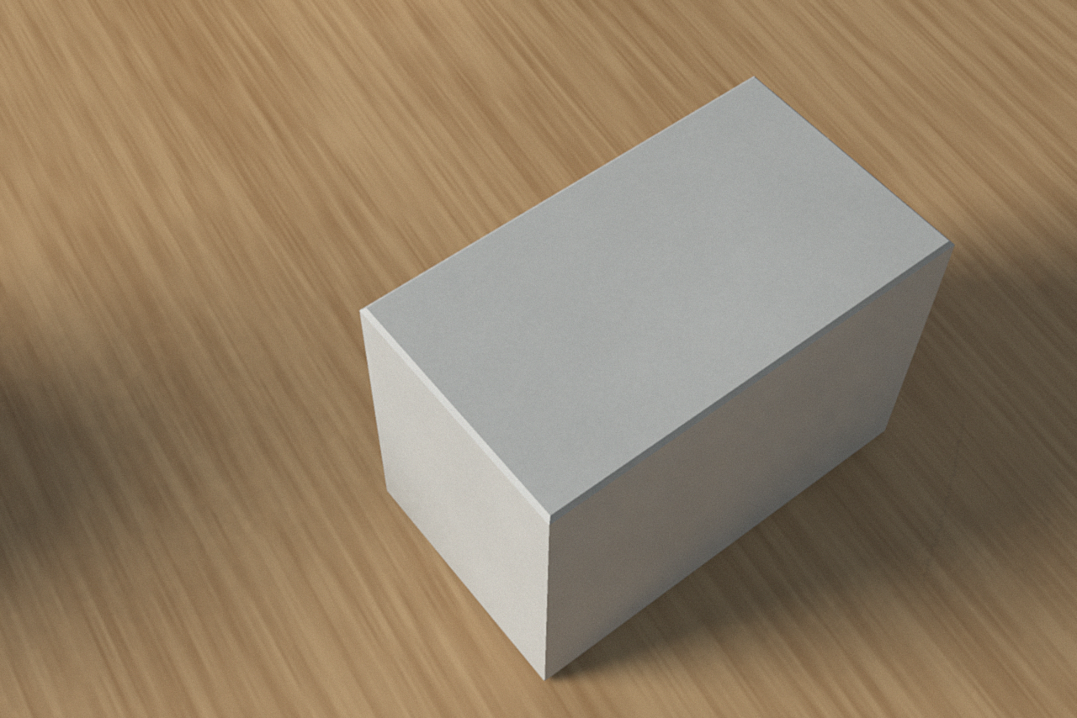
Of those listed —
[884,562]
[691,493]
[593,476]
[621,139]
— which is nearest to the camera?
[593,476]

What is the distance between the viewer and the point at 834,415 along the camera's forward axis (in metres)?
0.259

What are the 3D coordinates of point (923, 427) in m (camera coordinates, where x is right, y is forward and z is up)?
(0.073, 0.287, -0.013)

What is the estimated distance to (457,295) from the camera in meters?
0.232

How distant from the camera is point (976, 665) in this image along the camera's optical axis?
0.853 ft

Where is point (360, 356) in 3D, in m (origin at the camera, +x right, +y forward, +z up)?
(-0.035, 0.295, 0.000)

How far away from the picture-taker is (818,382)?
24.2 centimetres

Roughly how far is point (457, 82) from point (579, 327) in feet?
0.412

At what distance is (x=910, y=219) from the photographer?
0.791 ft

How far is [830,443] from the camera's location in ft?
0.883

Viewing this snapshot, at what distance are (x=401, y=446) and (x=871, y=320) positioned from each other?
3.14 inches

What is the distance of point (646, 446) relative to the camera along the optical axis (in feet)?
0.711

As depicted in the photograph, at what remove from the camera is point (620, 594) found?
0.825 feet

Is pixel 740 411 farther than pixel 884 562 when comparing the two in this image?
No

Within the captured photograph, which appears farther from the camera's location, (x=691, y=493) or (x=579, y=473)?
(x=691, y=493)

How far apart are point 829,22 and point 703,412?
16.1 centimetres

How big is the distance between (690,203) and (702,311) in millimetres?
21

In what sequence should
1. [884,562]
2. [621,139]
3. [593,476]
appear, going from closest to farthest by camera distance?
[593,476]
[884,562]
[621,139]

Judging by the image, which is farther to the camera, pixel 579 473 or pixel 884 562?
pixel 884 562

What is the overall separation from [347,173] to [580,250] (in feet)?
0.328

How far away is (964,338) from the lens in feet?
0.981

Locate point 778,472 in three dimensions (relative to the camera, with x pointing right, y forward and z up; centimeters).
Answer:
(4.2, 26.1, -2.0)

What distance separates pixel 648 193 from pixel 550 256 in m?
0.020
